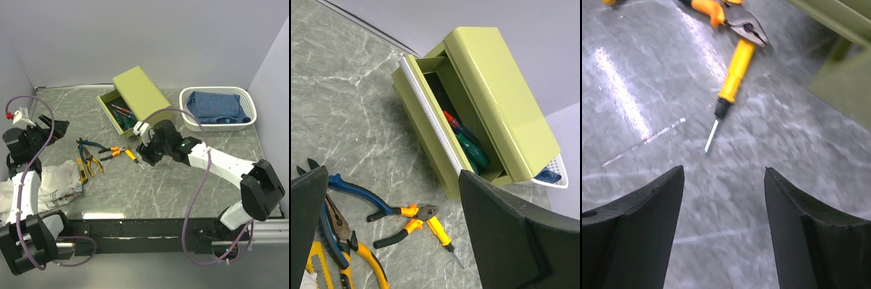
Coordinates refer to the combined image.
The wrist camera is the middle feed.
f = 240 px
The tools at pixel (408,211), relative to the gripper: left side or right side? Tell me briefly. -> To reach the tools at pixel (408,211), the hand has to go right.
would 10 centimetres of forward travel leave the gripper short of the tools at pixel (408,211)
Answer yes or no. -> No.
